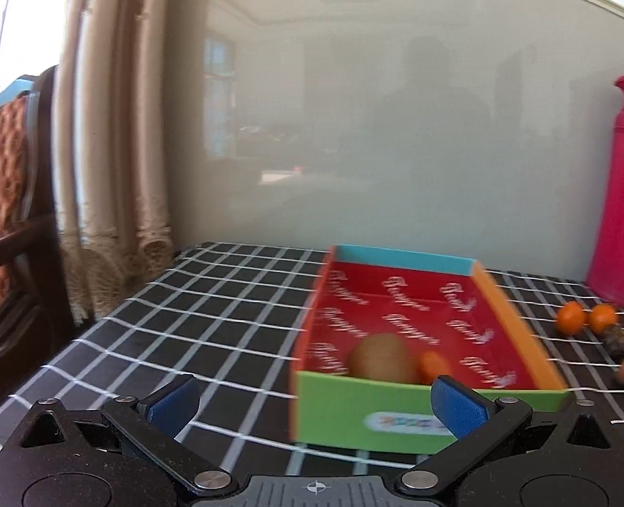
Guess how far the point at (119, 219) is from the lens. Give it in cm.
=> Around 55.1 cm.
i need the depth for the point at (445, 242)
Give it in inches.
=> Roughly 21.9 in from the viewpoint.
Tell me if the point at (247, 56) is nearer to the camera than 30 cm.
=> nope
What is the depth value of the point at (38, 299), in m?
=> Looks like 0.538 m.
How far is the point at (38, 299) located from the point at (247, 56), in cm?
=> Roughly 59.8 cm.
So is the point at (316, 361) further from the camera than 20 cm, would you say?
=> yep
